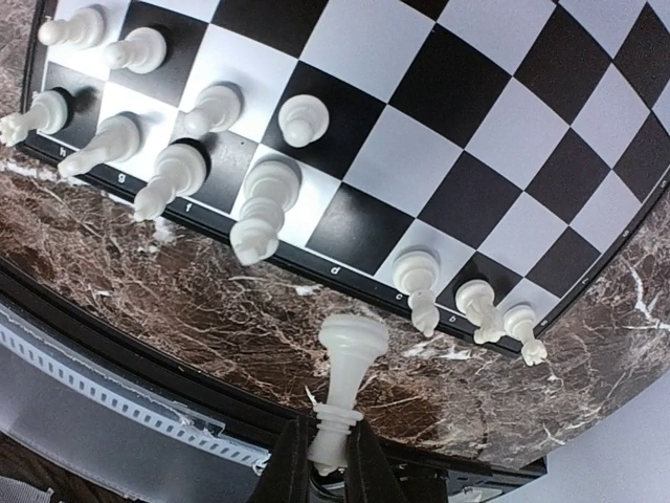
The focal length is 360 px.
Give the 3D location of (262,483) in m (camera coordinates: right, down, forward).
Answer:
(-0.013, 0.047, 0.062)

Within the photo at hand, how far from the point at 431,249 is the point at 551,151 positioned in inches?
2.44

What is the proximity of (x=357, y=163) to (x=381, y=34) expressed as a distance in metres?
0.04

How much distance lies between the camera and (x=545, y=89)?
0.10 metres

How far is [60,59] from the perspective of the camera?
9.6 cm

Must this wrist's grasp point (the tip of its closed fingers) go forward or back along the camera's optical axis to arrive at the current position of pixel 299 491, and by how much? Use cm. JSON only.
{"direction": "back", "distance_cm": 3.3}

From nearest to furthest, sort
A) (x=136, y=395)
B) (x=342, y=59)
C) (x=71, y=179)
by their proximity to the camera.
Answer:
1. (x=342, y=59)
2. (x=71, y=179)
3. (x=136, y=395)

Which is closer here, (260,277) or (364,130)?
(364,130)

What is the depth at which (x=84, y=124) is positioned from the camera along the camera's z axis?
0.11 m

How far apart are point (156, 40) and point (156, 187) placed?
49mm

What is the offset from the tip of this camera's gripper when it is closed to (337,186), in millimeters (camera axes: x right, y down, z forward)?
(4, -75, 32)

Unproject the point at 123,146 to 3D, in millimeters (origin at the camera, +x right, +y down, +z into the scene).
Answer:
(-70, -37, 107)

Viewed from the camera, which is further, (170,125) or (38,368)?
(38,368)

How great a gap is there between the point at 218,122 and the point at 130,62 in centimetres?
3.5

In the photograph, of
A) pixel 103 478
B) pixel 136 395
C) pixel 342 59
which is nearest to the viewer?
pixel 342 59

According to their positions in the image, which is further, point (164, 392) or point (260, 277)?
point (164, 392)

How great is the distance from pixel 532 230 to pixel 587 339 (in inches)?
5.23

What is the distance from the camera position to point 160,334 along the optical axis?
202 mm

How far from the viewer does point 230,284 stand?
17.6 cm

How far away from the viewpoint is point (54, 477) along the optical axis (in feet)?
1.85

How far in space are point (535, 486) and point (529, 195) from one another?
468mm

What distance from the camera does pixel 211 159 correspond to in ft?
0.40

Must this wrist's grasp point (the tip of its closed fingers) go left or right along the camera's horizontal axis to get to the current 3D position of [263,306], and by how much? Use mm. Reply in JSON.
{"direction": "left", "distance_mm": 33}

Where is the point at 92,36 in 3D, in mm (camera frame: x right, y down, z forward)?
(-80, -74, 89)

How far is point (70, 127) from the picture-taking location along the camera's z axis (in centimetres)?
11.2

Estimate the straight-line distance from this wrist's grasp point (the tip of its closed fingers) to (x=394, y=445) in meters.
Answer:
0.22

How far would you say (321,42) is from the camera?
97 mm
